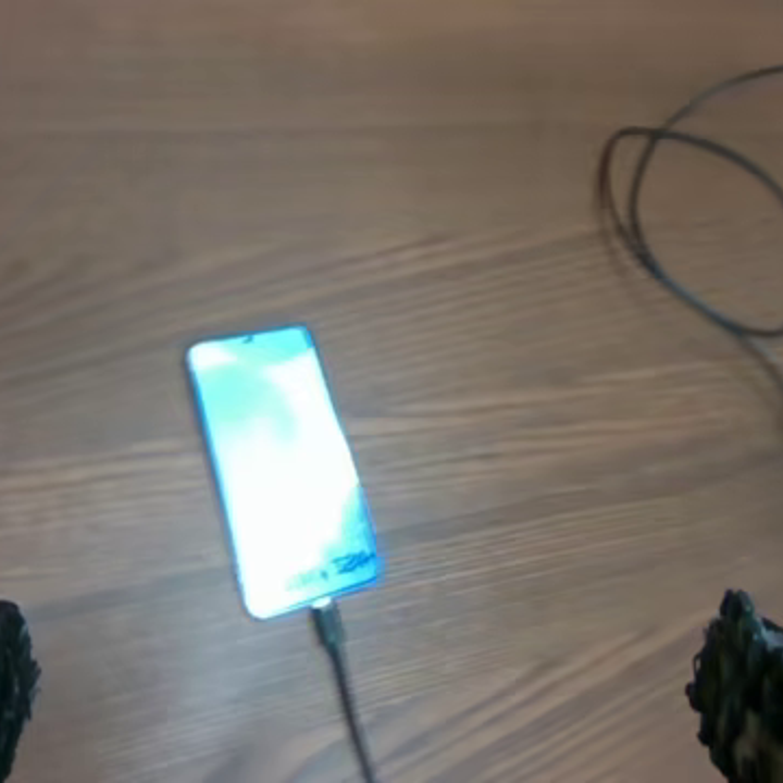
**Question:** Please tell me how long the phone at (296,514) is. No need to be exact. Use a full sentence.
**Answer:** At its longest, the phone at (296,514) measures roughly 159 millimetres.

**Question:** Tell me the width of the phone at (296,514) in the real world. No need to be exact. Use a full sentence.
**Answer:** The real-world width of the phone at (296,514) is close to 77 millimetres.

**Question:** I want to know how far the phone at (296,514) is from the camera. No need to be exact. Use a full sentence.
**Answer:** The image puts the phone at (296,514) at a depth of 392 millimetres.

